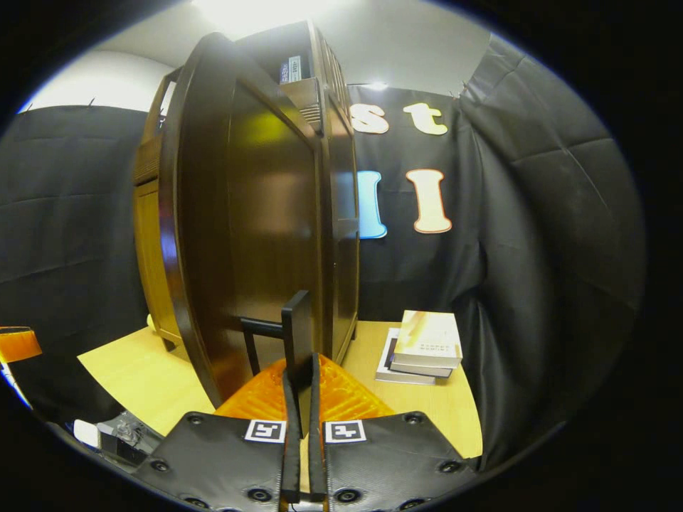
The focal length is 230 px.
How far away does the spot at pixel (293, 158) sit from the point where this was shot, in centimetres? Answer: The spot at pixel (293, 158) sits about 21.6 cm away.
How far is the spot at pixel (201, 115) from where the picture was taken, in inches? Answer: The depth is 3.4 in.
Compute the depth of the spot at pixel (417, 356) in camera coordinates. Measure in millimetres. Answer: It's 412 mm away.
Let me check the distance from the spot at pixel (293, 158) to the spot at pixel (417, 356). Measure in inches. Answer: roughly 17.9 in
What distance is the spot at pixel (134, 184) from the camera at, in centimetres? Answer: Its depth is about 39.2 cm.
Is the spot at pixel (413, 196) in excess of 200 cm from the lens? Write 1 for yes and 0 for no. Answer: 0
